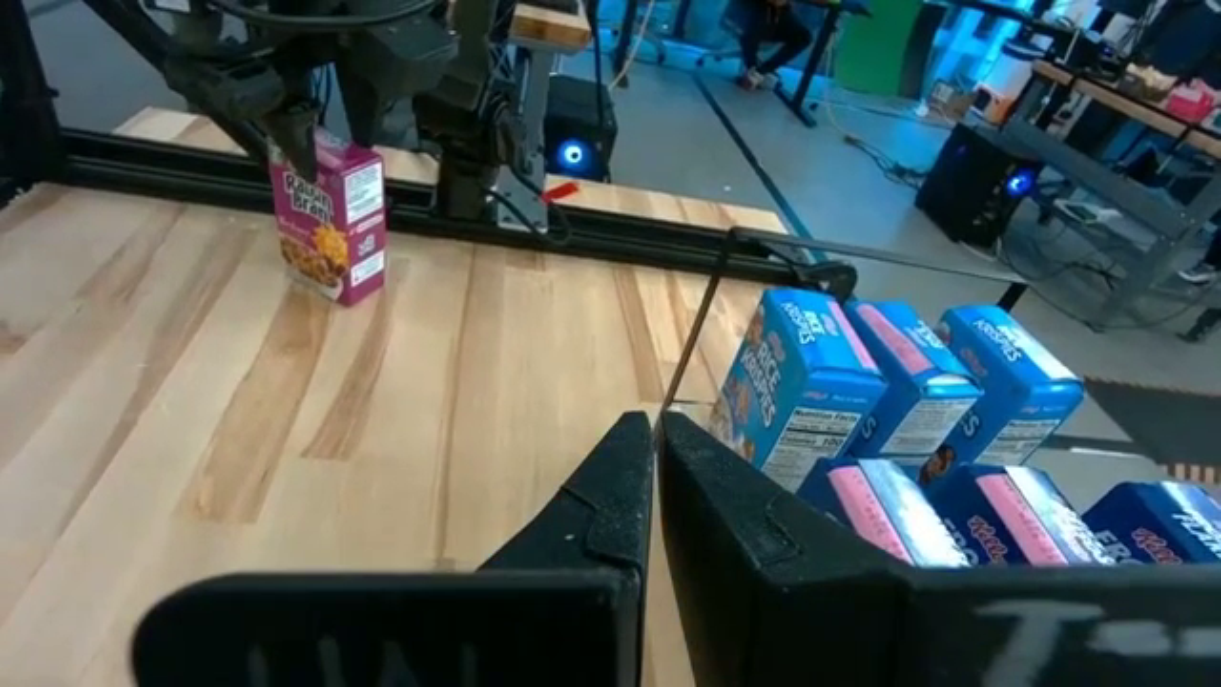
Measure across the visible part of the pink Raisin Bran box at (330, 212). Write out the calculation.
Actual size ≈ 13.0 cm
Endpoints: (323, 130), (339, 303)
Size in the image = √((339 - 323)² + (303 - 130)²) = 174 px
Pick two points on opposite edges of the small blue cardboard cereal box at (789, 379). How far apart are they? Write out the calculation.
Actual size ≈ 7.5 cm
Endpoints: (740, 347), (857, 425)
Size in the image = √((857 - 740)² + (425 - 347)²) = 141 px
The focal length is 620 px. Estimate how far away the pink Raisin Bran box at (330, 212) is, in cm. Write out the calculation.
Distance from the camera = focal length · actual size / size in the image = 620 · 13.0 / 174 = 46.3 cm
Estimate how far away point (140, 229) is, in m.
0.52
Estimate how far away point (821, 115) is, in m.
4.53
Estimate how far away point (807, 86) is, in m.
4.45
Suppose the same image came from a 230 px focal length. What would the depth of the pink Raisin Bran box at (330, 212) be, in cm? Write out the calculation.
Distance from the camera = focal length · actual size / size in the image = 230 · 13.0 / 174 = 17.2 cm
